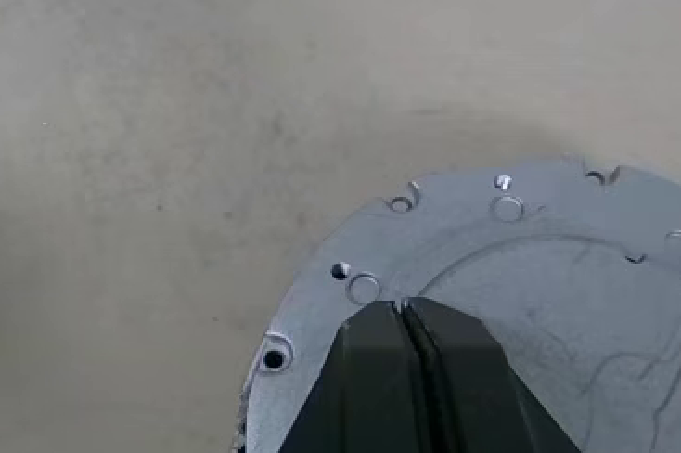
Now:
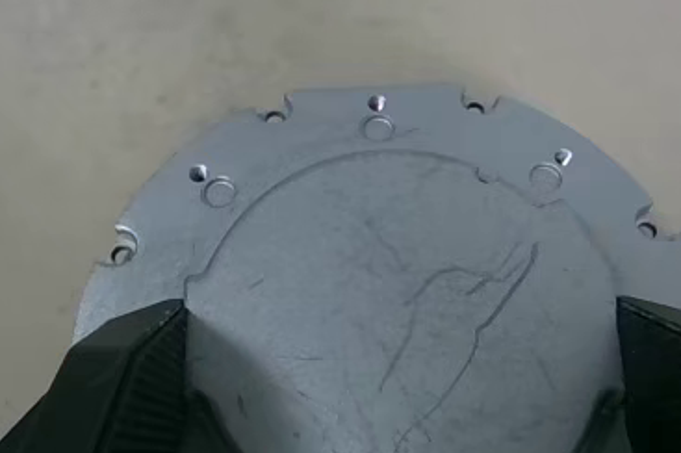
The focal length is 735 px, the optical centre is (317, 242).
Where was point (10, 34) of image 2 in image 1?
[67, 166]
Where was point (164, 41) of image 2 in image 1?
[220, 153]
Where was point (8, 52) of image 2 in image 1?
[68, 185]
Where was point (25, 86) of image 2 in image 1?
[91, 217]
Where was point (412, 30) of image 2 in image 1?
[461, 109]
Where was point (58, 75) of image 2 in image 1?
[122, 201]
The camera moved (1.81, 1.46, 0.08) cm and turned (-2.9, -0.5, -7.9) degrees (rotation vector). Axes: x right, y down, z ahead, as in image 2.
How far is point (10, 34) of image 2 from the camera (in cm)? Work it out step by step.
Same point in image 1: (67, 166)
Lens distortion: small
Without the rotation = (67, 166) rotated by (2.9, 0.5, 7.9) degrees = (88, 95)
Disparity in x = 88 - 10 = 78 px
Pixels from centre = 88 - 317 = -229 px
Depth = (focal length * move right - pixels from centre * move ahead) / disparity = (735 * 1.81 - (-229) * 0.08) / 78 = (1330.35 - (-18.32)) / 78 = 1348.67 / 78 = 17.3 cm
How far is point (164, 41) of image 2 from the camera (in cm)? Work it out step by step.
Same point in image 1: (220, 153)
Lens distortion: small
Without the rotation = (220, 153) rotated by (2.9, 0.5, 7.9) degrees = (242, 103)
Disparity in x = 242 - 164 = 78 px
Pixels from centre = 242 - 317 = -75 px
Depth = (focal length * move right - pixels from centre * move ahead) / disparity = (735 * 1.81 - (-75) * 0.08) / 78 = (1330.35 - (-6)) / 78 = 1336.35 / 78 = 17.1 cm
